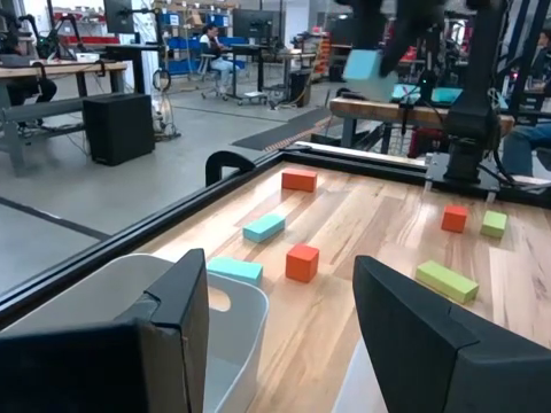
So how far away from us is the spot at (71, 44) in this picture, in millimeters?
3567
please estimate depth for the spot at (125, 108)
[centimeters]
321
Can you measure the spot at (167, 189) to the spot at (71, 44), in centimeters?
201
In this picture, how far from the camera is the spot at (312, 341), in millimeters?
338
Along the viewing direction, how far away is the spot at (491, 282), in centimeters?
43
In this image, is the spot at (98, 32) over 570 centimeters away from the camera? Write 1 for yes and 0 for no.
0
